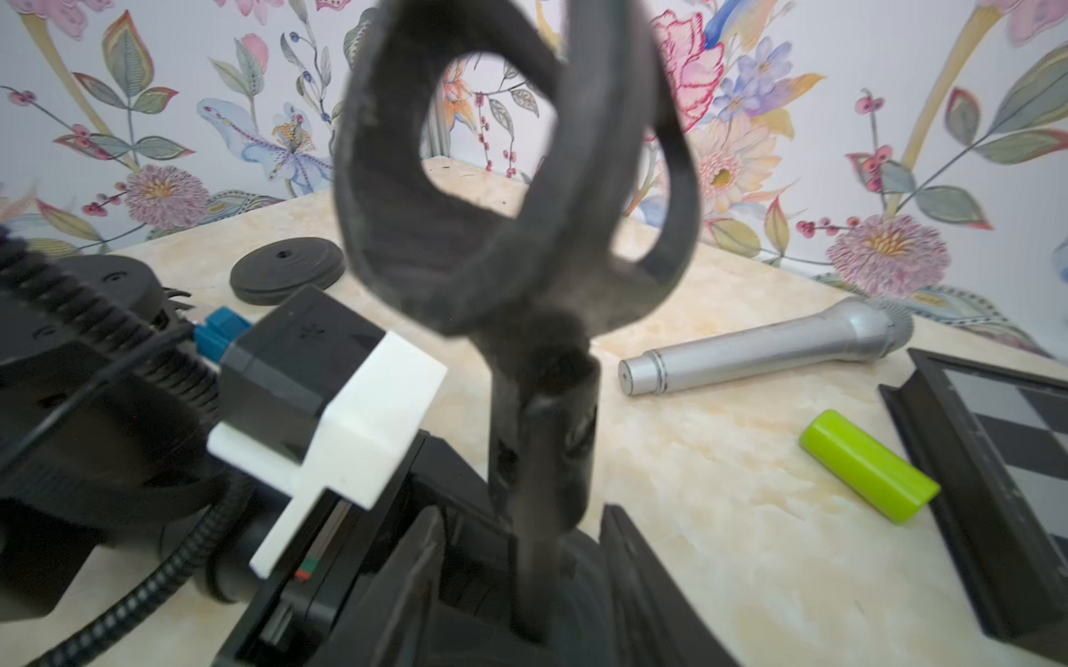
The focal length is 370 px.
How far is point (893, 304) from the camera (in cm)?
29.7
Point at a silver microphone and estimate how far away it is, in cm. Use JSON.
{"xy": [865, 327], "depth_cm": 28.6}
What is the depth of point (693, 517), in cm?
22.0
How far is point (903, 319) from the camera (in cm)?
28.7
